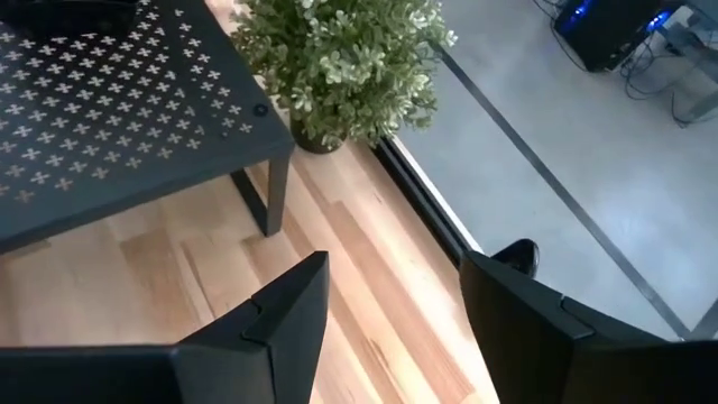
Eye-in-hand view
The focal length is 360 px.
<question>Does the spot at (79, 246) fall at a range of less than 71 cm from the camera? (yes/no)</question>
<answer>Yes.</answer>
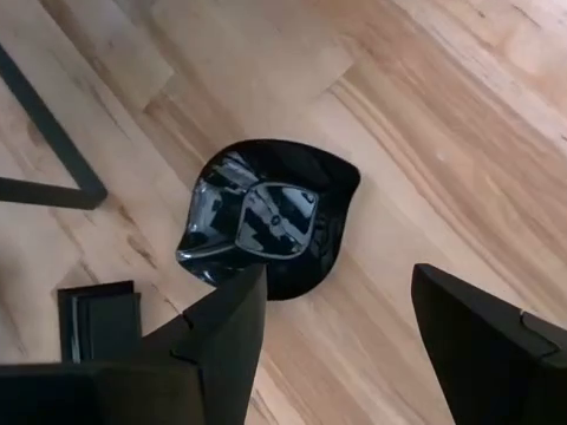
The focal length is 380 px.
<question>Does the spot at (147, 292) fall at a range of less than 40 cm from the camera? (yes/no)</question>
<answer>Yes.</answer>
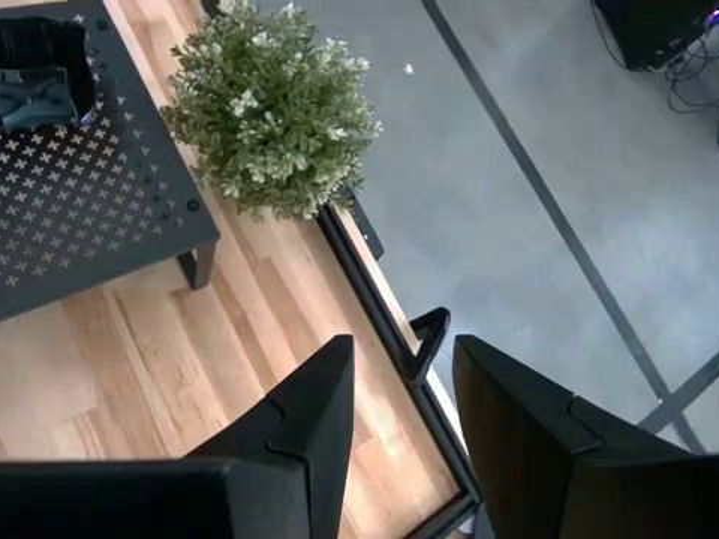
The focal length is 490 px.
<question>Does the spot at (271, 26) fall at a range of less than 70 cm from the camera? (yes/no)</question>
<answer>Yes.</answer>
